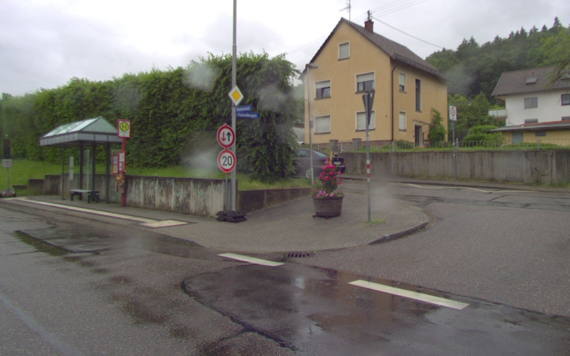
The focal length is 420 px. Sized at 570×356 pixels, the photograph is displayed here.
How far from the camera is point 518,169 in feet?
52.6

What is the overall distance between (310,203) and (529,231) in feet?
19.6

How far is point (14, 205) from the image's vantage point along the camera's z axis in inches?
692

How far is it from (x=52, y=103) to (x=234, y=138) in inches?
698

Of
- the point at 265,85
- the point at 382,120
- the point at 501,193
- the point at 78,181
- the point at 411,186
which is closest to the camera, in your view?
the point at 265,85

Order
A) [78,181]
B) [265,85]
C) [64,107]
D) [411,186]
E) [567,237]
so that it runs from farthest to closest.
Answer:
[64,107]
[78,181]
[411,186]
[265,85]
[567,237]

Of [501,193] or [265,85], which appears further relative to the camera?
[501,193]

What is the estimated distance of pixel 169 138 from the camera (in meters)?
17.2

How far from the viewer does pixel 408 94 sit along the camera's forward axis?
100 ft

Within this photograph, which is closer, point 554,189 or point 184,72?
point 554,189

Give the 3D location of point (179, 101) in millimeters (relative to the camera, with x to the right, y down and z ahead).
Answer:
(-4157, -2937, 16865)

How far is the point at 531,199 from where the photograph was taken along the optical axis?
40.4 feet

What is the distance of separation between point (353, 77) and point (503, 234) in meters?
24.5

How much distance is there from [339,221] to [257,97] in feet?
16.3

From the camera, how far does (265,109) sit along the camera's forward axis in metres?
12.8

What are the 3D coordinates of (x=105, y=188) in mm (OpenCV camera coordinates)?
(-7269, 417, 17678)

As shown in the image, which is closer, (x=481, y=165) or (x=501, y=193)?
(x=501, y=193)

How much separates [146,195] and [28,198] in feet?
35.3

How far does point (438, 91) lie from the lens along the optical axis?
34.2 m

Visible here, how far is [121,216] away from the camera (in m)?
13.1

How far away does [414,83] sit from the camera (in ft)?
102

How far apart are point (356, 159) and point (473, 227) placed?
12918 mm

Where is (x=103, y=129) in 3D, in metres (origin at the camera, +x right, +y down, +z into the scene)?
(-6.50, -1.69, 15.50)
